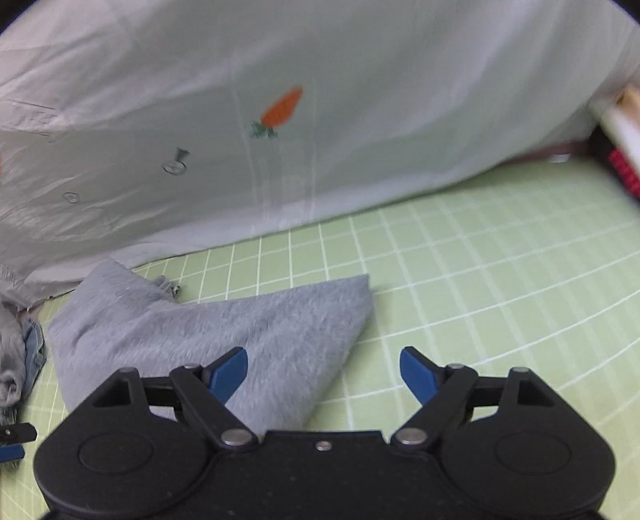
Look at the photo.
Operator: Can you tell if the point at (269, 193) is closer to the camera than the point at (97, 297)?
Robot: nope
Operator: Need depth of the point at (347, 145) from the camera. A rough figure will do.
Robot: 30cm, roughly.
Operator: What's the distance between the point at (269, 193) and the point at (97, 297)? A rough figure will do.
Robot: Roughly 24cm.
Operator: The point at (347, 111) vs the point at (331, 257): is the first one nearer the camera?
Robot: yep
Operator: So how far away from us is the point at (118, 289) in this picture? A rough figure will do.
Robot: Around 26cm.
Operator: how far between the point at (364, 255) and the point at (347, 145)
A rough figure will do.
Robot: That's roughly 12cm.
Operator: Using depth, how far is the point at (118, 289) from the point at (347, 111)? A rough figure will do.
Robot: I get 30cm.
